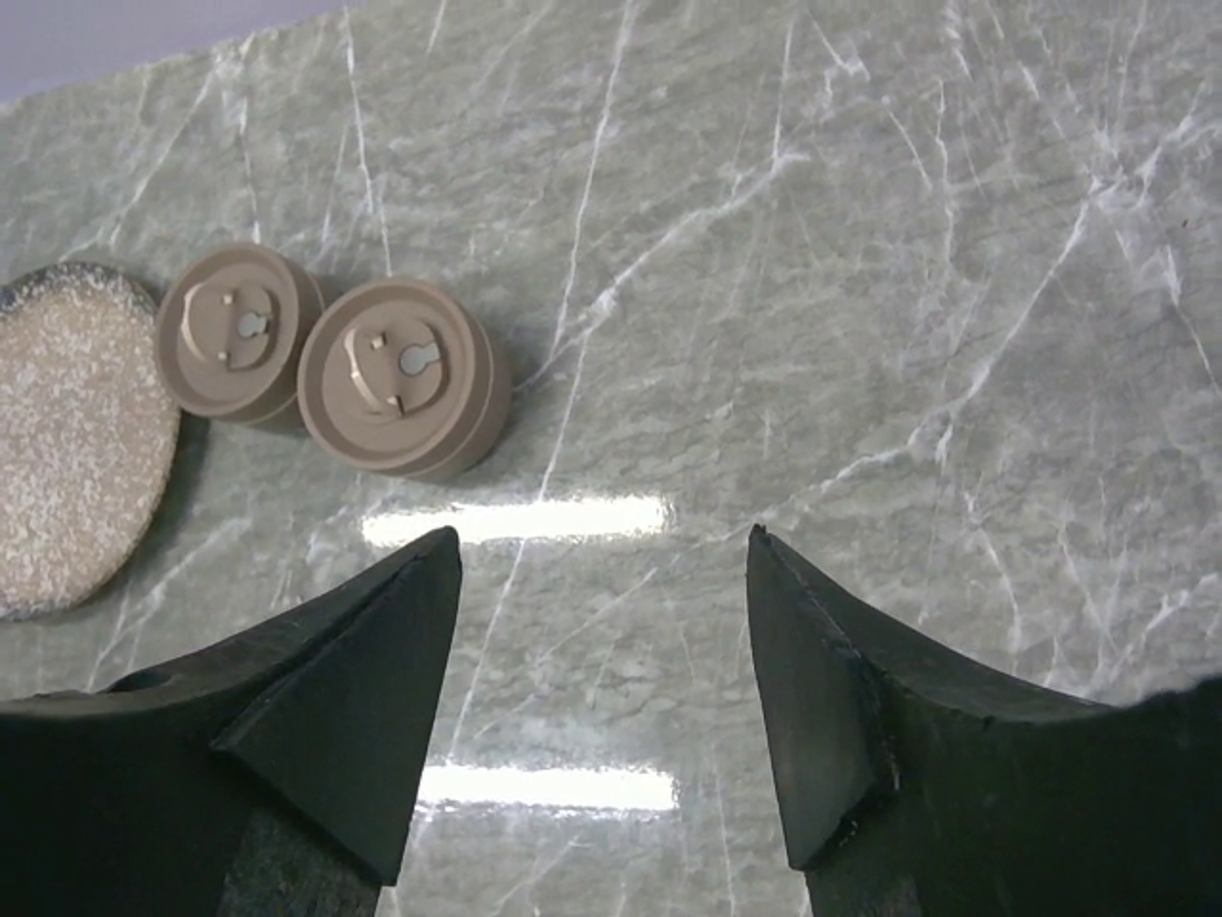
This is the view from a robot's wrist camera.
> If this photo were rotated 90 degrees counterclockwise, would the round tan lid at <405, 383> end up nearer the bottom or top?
bottom
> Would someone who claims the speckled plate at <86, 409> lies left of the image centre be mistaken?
no
